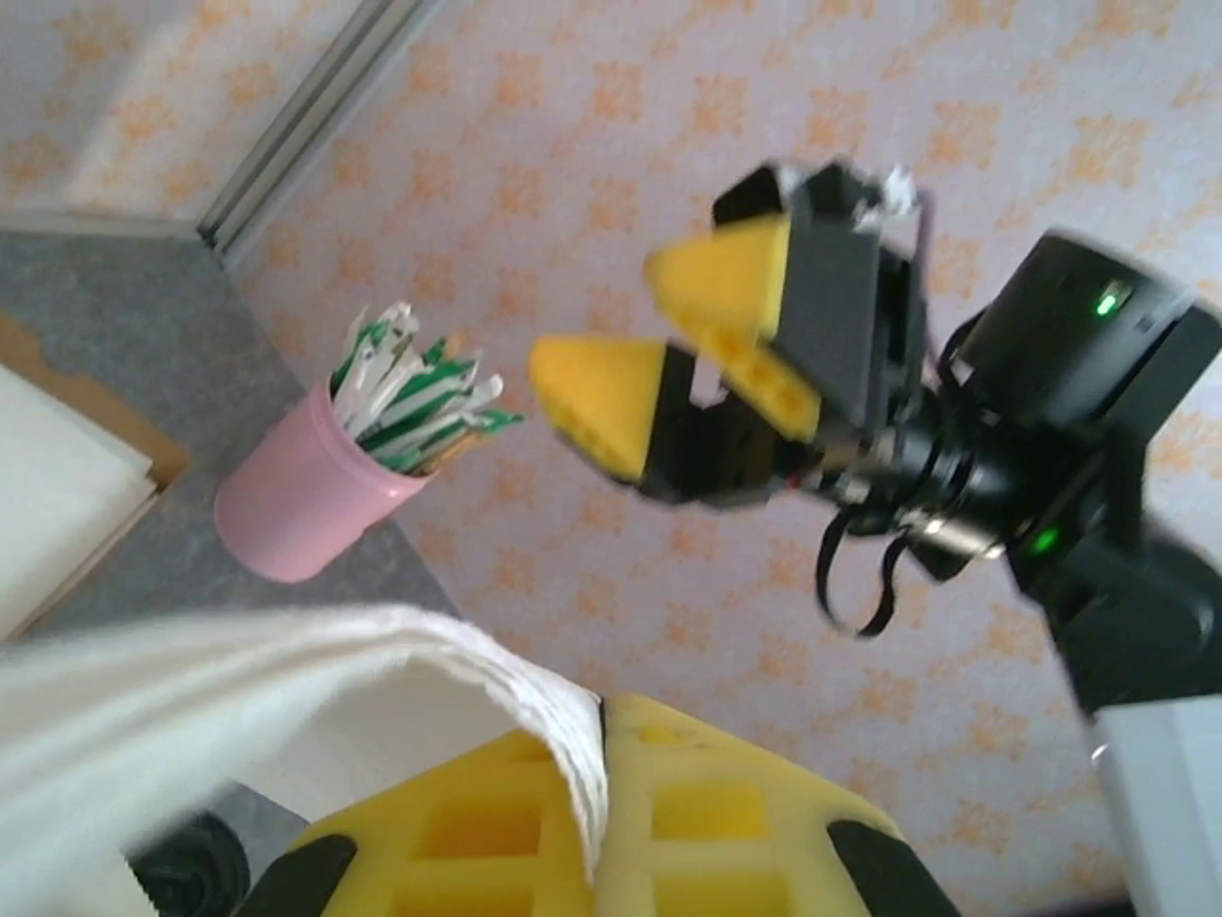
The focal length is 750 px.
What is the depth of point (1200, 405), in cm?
54.5
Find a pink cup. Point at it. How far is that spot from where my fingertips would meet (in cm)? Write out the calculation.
Where the fingertips would meet: pixel (611, 738), depth ~ 9.4 cm
Pink cup: pixel (308, 491), depth ~ 54.5 cm
Forward = object depth - fingertip depth = 54.5 - 9.4 = 45.1 cm
Right of the fingertips ~ -21.5 cm
Down from the fingertips ~ -1.2 cm
Total distance = sqrt(forward**2 + right**2 + down**2) = sqrt(45.1**2 + (-21.5)**2 + (-1.2)**2) = 50.0 cm
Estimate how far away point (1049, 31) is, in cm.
52.6
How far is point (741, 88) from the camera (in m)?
0.606
